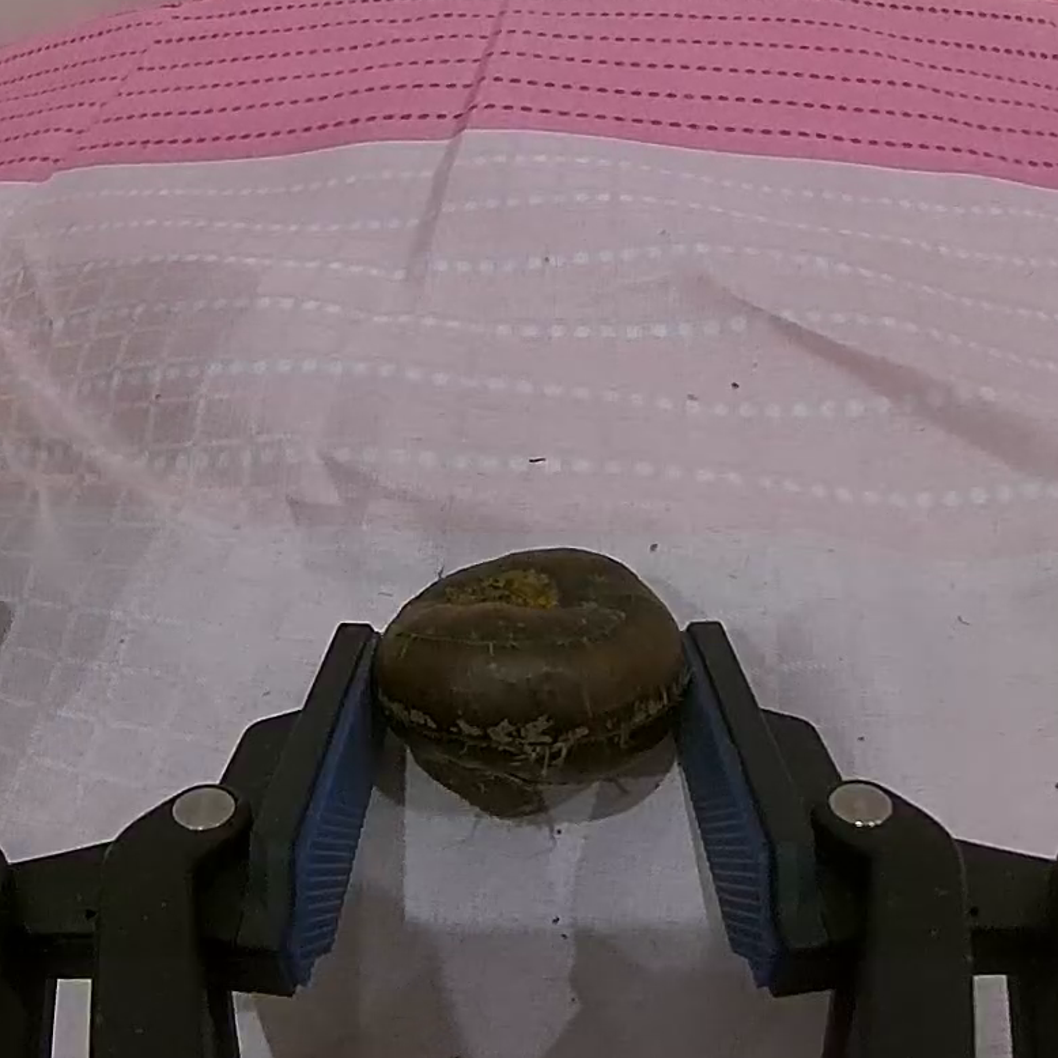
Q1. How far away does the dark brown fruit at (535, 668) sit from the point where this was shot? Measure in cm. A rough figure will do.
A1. About 10cm.

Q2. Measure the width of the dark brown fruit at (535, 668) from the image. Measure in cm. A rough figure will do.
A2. About 4cm.

